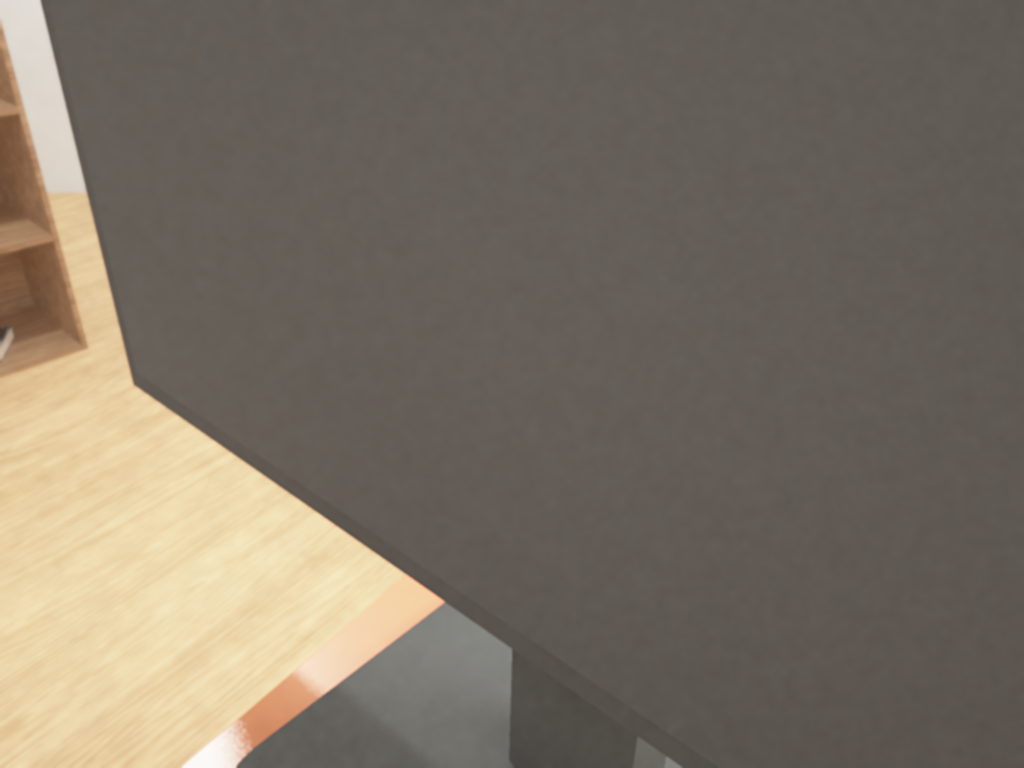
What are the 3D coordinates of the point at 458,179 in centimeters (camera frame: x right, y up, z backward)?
(-1.4, 5.4, -22.6)

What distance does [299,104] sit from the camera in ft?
0.85

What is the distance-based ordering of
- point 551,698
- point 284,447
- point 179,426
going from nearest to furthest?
point 551,698 → point 284,447 → point 179,426

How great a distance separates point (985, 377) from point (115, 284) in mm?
372

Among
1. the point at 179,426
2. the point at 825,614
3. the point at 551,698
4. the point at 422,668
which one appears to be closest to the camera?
the point at 825,614

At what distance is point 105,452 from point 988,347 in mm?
1757

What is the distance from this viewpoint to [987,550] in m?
0.17

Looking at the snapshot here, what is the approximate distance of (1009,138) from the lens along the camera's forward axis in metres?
0.14

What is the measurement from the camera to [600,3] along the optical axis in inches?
7.03

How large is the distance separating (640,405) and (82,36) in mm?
270

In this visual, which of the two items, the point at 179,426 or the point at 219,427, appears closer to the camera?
the point at 219,427

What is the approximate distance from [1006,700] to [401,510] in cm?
19.5

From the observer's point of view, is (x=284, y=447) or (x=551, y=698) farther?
(x=284, y=447)

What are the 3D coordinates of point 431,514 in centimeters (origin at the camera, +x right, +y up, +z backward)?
(-2.8, -4.5, -29.7)

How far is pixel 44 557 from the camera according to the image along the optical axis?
1.42m

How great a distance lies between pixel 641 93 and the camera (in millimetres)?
180

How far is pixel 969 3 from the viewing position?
0.444 feet

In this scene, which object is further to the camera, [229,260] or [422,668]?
[422,668]

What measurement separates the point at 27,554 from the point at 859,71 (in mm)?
1574

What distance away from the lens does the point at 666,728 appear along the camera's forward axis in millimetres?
256

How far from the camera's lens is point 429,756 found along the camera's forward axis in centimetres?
34.8

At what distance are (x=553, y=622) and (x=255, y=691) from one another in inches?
41.58

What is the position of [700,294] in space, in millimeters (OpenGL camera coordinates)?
(42, 20, -189)
